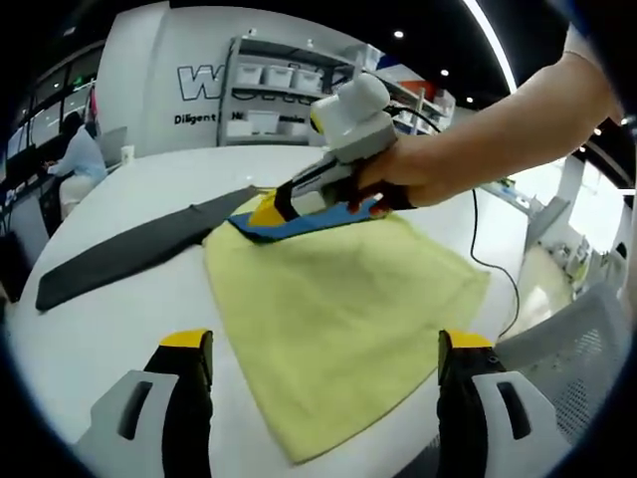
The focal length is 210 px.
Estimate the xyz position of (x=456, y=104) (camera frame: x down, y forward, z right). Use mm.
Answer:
(-3965, 4360, 3940)

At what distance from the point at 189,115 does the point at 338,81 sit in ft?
7.121

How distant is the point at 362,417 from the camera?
10.5cm

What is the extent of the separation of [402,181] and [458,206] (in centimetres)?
59.5

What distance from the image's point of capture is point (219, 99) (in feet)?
6.256

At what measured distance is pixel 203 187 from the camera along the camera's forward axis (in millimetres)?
405

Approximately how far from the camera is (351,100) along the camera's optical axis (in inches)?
6.08

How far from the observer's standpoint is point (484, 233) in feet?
1.483

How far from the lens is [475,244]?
378mm

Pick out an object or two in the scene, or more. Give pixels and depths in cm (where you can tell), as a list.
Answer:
- round white table (119,330)
- black cable (476,234)
- grey mesh chair (576,349)
- yellow garment (339,299): 20.4 cm

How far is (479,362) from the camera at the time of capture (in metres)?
0.060

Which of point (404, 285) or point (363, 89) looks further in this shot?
point (404, 285)

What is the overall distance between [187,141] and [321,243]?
2.601m

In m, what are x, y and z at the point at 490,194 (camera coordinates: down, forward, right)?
(-0.348, 1.263, 1.327)

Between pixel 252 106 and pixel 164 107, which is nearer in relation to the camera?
pixel 164 107

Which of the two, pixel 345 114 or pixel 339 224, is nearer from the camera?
pixel 345 114

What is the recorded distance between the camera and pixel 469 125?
0.146 m

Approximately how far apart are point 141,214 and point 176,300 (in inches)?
9.25
